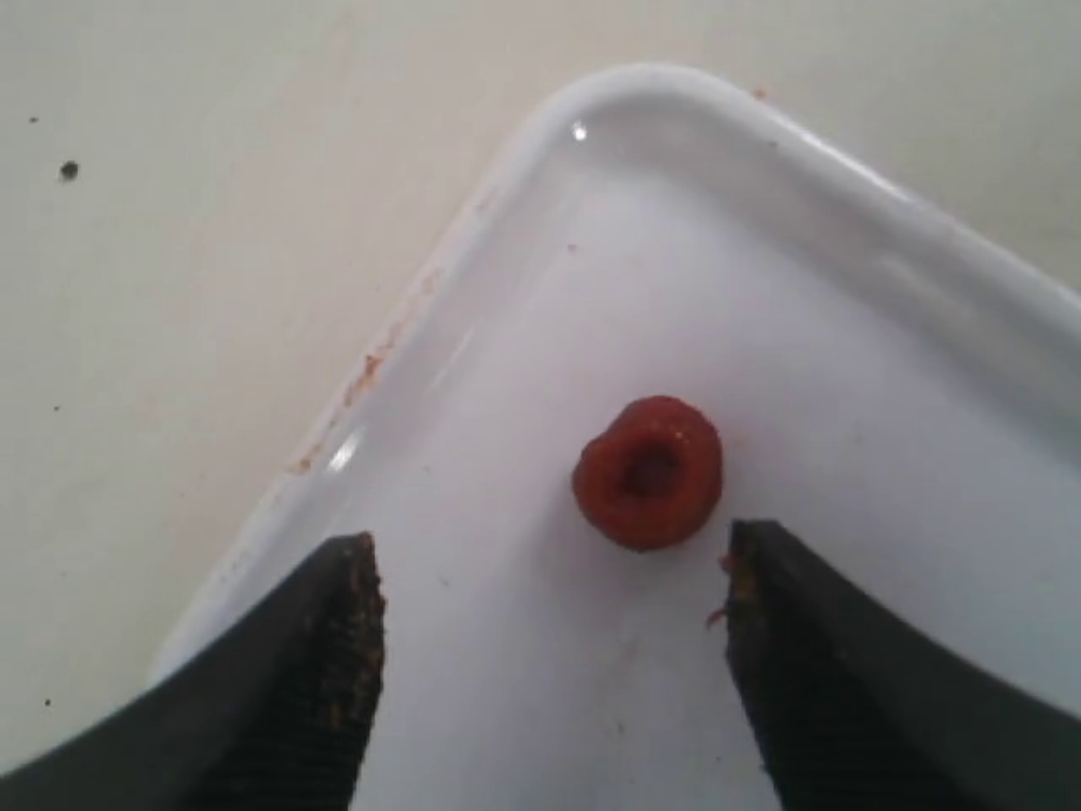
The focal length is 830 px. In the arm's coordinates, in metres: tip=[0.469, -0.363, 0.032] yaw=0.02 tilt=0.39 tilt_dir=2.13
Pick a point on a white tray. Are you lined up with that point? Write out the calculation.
White tray: pixel (666, 237)
Going straight down, the gripper lands at: (584, 535)
Error right in the picture ≈ 0.013 m
Error up in the picture ≈ 0.057 m
Picture right, in the arm's axes = (cos(yaw), sin(yaw)) = (cos(0.02), sin(0.02)) = (1.000, 0.020)
Picture up, in the arm's axes = (-sin(yaw), cos(yaw)) = (-0.020, 1.000)
Move = error right × picture right + error up × picture up = 0.013 × (1.000, 0.020) + 0.057 × (-0.020, 1.000) = (0.012, 0.057) m
Goal = tip + move = (0.469, -0.363) + (0.012, 0.057) = (0.481, -0.306) m
Length of the move = √(0.012² + 0.057²) = 0.058 m
Lined up (within 0.02 m)? 0.058 ≥ 0.02, so no
